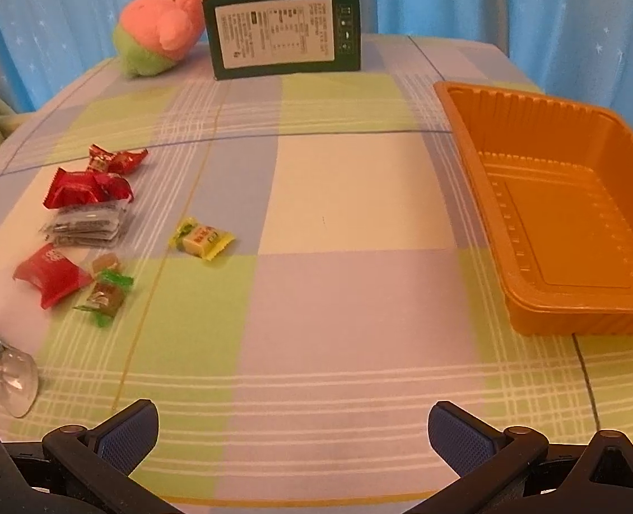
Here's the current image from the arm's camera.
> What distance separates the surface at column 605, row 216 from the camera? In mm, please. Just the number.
332
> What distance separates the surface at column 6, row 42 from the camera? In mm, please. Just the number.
993
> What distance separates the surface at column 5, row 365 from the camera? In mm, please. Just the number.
222
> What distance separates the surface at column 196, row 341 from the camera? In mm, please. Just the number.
255
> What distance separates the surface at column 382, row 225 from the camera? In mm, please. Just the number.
327
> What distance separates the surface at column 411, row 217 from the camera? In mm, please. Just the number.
332
